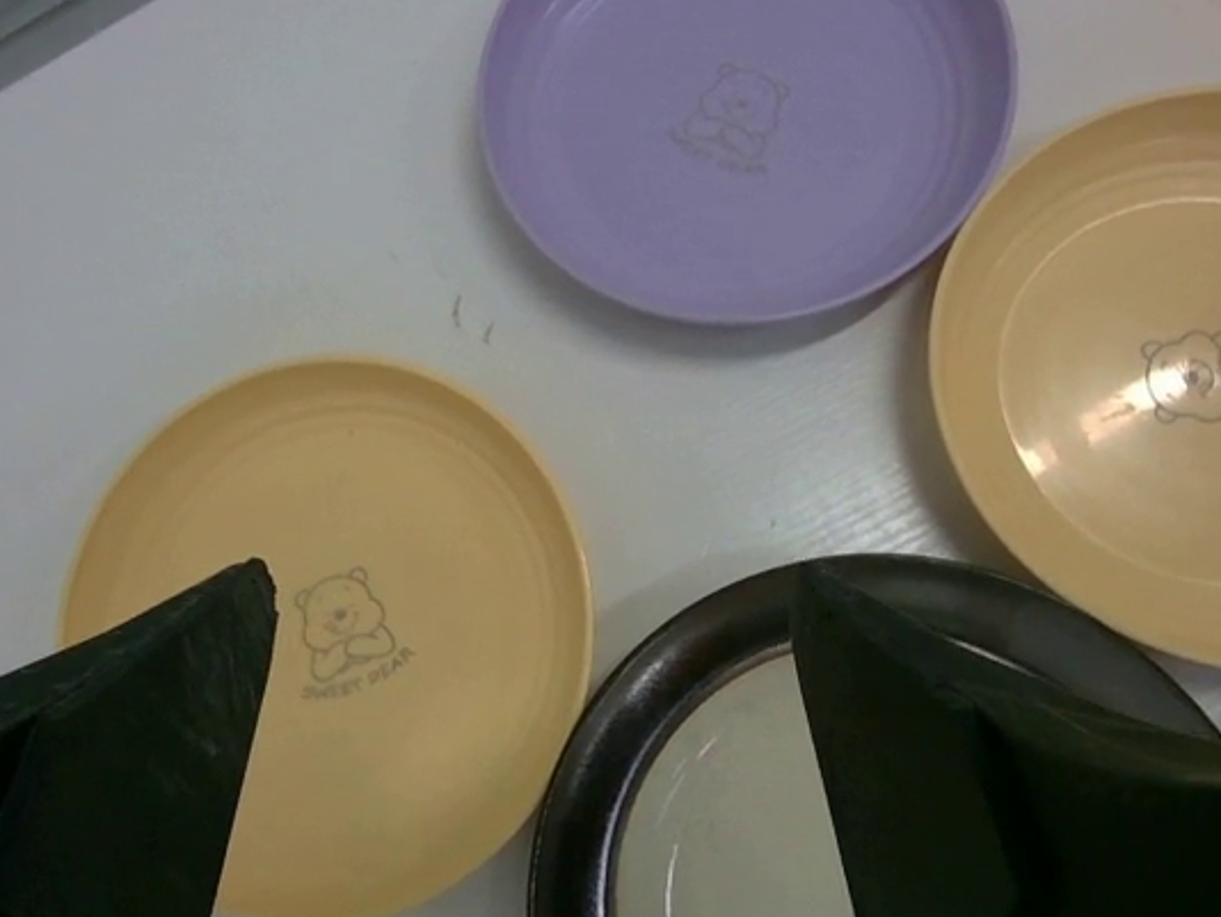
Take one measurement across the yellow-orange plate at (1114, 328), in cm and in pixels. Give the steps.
Physical size: about 18.1 cm
Edges: (1115, 110), (1115, 625)
Size in pixels = 625 - 110 = 515 px
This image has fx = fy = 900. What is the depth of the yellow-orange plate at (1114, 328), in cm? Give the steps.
Depth = focal length * physical size / size in pixels = 900 * 18.1 / 515 = 31.6 cm
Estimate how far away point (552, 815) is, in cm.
28.1
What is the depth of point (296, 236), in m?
0.38
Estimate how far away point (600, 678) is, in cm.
31.8
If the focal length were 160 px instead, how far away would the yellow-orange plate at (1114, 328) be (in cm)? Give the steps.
Depth = focal length * physical size / size in pixels = 160 * 18.1 / 515 = 5.6 cm
